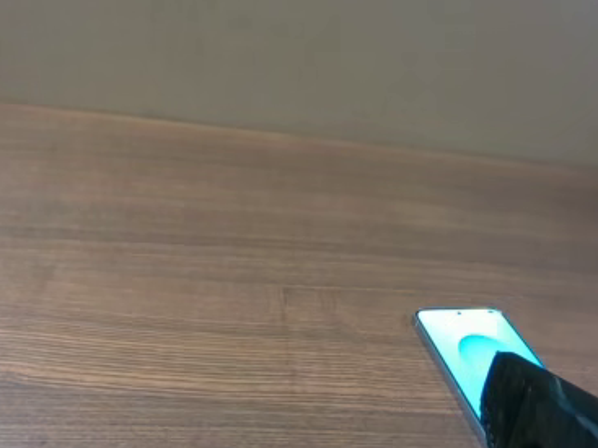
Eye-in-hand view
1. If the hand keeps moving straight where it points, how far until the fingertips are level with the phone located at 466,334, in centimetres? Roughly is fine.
21 cm
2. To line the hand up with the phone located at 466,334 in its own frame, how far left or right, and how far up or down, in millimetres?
Right 157 mm; down 174 mm
